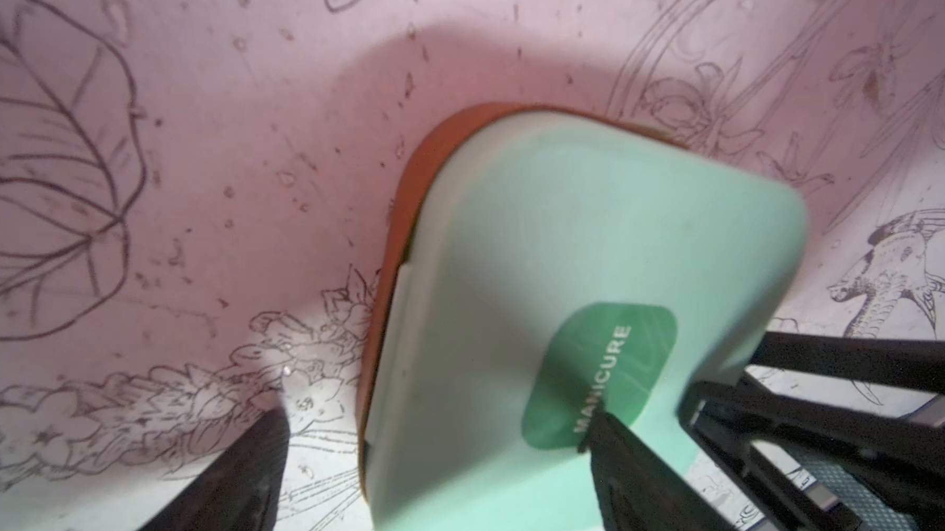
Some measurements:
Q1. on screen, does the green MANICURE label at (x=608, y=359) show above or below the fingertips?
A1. above

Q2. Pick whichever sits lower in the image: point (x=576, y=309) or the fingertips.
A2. the fingertips

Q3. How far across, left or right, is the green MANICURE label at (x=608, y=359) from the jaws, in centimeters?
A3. right 4.1

